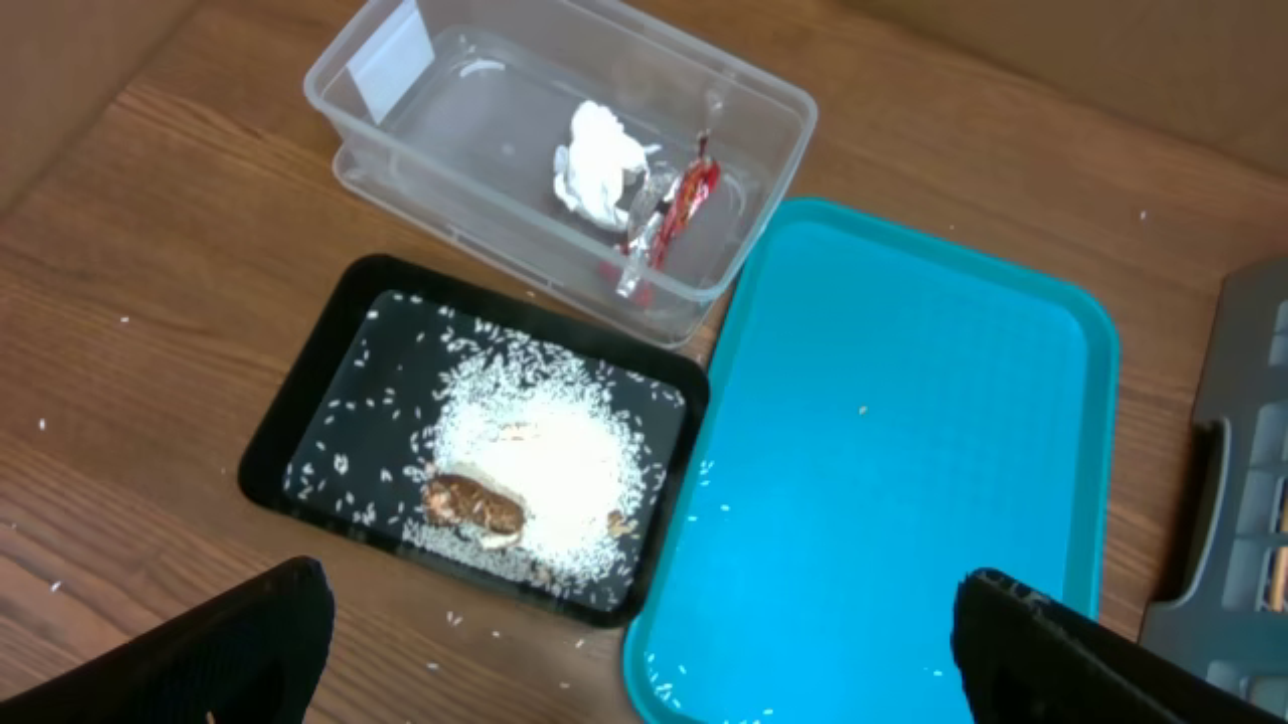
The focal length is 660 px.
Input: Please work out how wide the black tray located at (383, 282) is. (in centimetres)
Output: 19.2 cm
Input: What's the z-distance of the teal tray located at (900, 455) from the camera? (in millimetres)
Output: 482 mm
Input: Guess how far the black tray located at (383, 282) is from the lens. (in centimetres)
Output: 48.3 cm
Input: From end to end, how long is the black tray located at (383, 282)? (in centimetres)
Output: 28.0 cm
